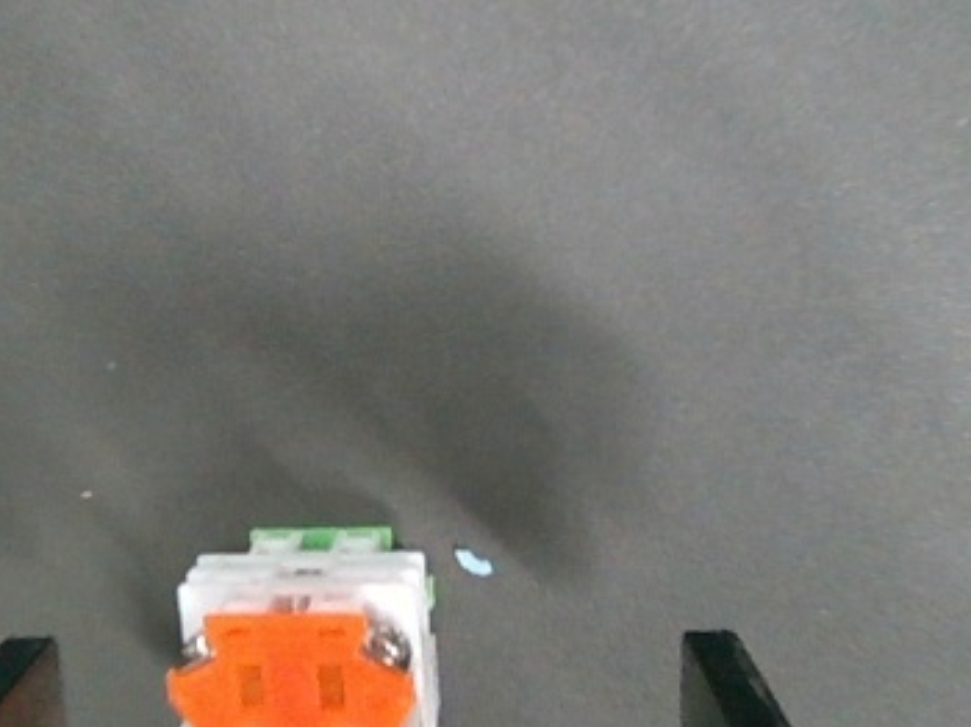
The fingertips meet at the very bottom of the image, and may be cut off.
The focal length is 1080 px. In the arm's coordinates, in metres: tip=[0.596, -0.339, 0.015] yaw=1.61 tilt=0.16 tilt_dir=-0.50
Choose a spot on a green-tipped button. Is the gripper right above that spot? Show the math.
Green-tipped button: at (303, 692)
Going straight down, the gripper lands at: (376, 707)
Error right in the image ≈ -0.010 m
Error up in the image ≈ 0.008 m
Image right, in the arm's axes = (cos(yaw), sin(yaw)) = (cos(1.61), sin(1.61)) = (-0.039, 0.999)
Image up, in the arm's axes = (-sin(yaw), cos(yaw)) = (-0.999, -0.039)
Move = error right * image right + error up * image up = -0.010 * (-0.039, 0.999) + 0.008 * (-0.999, -0.039) = (-0.008, -0.010) m
Target = tip + move = (0.596, -0.339) + (-0.008, -0.010) = (0.588, -0.349) m
Length of the move = sqrt((-0.008)^2 + (-0.010)^2) = 0.013 m
Lined up (within 0.02 m)? 0.013 < 0.02, so yes
